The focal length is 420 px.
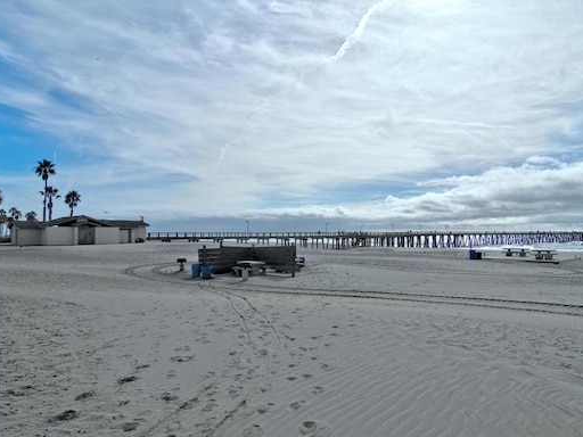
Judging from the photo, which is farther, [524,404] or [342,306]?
[342,306]

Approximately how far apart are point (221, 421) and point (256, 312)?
5529 millimetres

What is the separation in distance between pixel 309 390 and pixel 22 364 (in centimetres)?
372

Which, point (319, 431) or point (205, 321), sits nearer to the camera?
point (319, 431)

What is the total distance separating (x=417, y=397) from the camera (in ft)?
14.3

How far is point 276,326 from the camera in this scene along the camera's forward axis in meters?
7.97

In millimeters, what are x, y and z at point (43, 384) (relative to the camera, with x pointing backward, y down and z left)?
(-4846, 1866, 2773)

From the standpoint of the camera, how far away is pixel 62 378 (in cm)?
504

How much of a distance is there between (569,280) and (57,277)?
21.4 meters

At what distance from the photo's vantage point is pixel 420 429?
368 cm

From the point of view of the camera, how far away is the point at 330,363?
5.59 metres

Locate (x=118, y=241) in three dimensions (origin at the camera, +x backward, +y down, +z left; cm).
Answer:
(-5172, 287, 2082)

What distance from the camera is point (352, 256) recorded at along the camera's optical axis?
35.2 m

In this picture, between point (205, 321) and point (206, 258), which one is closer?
point (205, 321)

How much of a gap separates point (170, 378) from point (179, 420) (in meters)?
1.24

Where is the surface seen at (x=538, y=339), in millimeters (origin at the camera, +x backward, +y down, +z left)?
(-6888, 2089, -4237)

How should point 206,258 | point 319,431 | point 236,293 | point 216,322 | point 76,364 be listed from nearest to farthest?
1. point 319,431
2. point 76,364
3. point 216,322
4. point 236,293
5. point 206,258

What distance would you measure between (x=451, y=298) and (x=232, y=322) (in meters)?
7.21

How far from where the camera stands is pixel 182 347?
6476 mm

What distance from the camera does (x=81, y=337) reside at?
275 inches

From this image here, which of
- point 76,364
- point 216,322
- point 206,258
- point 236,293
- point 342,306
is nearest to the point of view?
point 76,364

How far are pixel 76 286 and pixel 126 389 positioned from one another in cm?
1038
